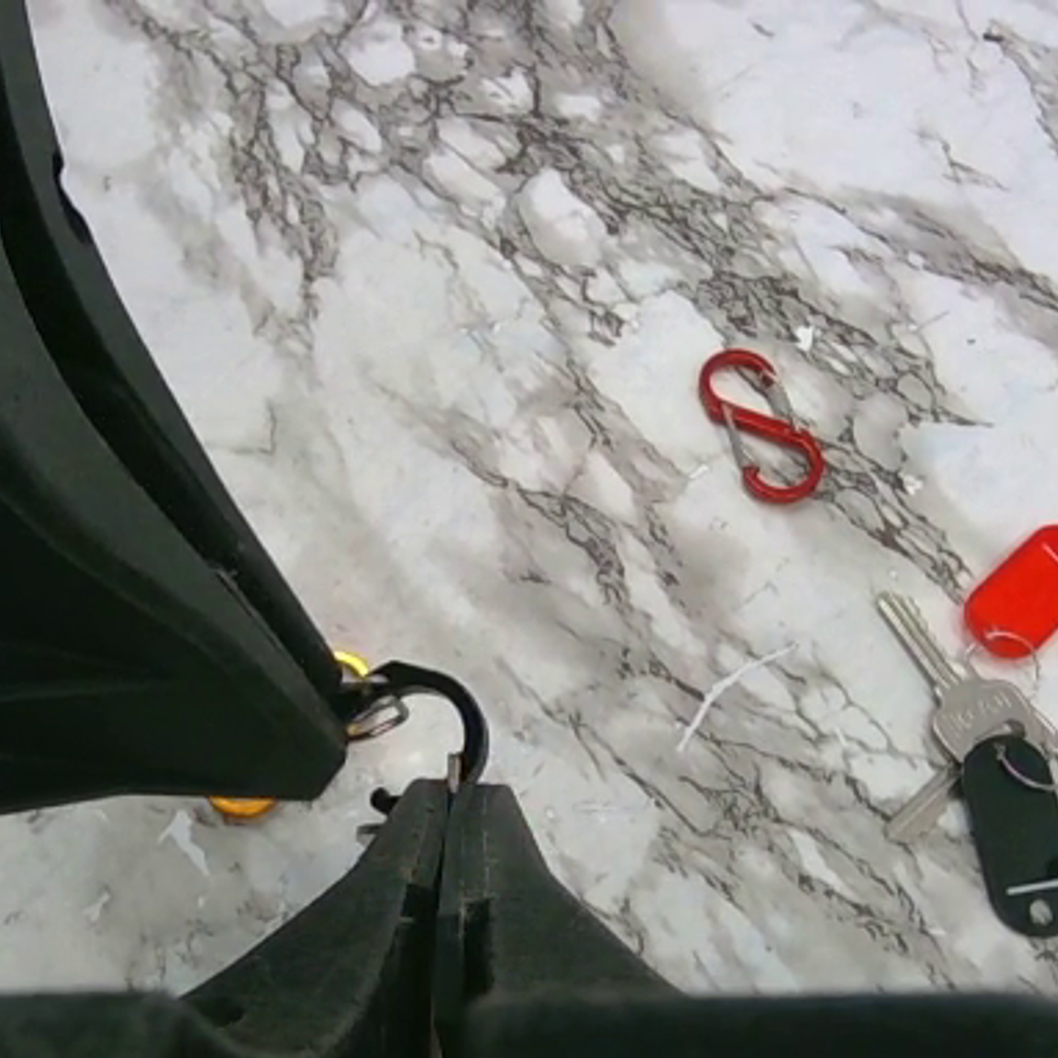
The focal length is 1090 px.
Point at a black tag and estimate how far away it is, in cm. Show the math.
Location: (1026, 854)
Edges: (997, 739), (1045, 935)
Apparent size = √((1045 − 997)² + (935 − 739)²) = 202 px
Physical size ≈ 4.7 cm
Depth = focal length × physical size ÷ apparent size = 1090 × 4.7 ÷ 202 = 25.4 cm
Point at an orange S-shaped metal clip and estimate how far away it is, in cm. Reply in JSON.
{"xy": [780, 426], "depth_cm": 30.0}
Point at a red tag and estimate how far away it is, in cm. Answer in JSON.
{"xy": [1048, 578], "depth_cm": 28.7}
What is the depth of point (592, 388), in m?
0.313
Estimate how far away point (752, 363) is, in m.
0.310
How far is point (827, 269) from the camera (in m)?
0.328
